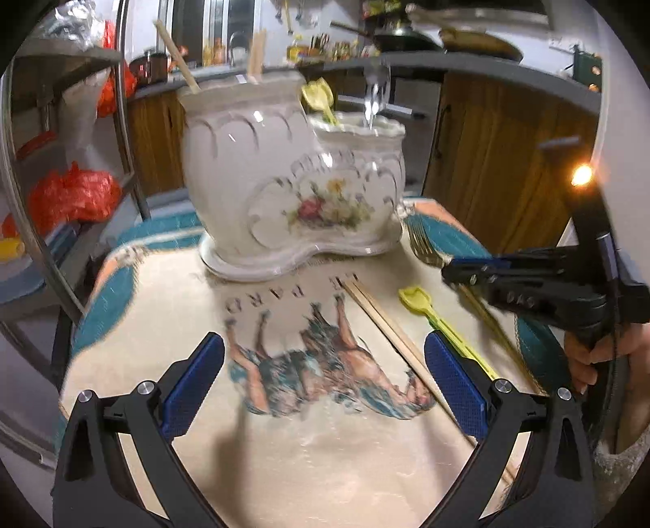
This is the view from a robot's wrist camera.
Which of the gold fork at pixel (423, 244) and the metal utensil at pixel (376, 98) is the camera farther from? -> The gold fork
What's farther from the viewpoint: the yellow plastic spoon at pixel (431, 313) or the point at (310, 128)? -> The yellow plastic spoon at pixel (431, 313)
Which has the larger distance to the camera, the white floral ceramic utensil holder at pixel (284, 195) or the point at (456, 203)? -> The point at (456, 203)
